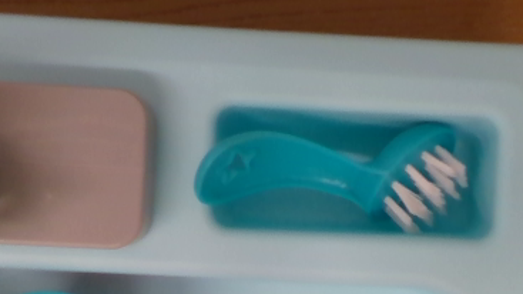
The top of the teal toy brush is eleven centimetres above the table.
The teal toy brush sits twenty-nine centimetres from the camera.
